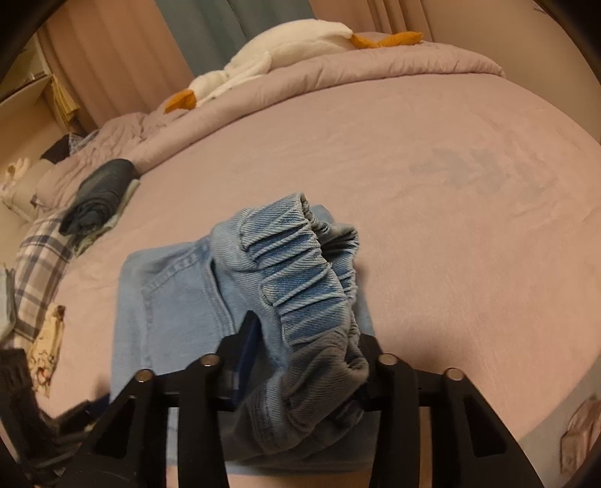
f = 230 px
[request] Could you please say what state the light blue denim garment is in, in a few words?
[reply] Partly folded and bunched up
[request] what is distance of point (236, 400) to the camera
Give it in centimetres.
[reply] 6
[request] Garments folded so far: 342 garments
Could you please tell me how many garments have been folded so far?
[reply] So far, 342 garments have been folded.
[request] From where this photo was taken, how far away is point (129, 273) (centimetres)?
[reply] 18
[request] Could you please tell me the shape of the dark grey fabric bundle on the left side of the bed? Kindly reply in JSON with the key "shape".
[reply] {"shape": "rolled cylinder"}
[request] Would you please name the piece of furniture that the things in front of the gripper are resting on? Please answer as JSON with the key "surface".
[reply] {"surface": "bed"}
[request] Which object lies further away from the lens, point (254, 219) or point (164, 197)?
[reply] point (164, 197)
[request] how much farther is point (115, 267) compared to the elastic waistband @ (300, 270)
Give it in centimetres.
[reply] 20
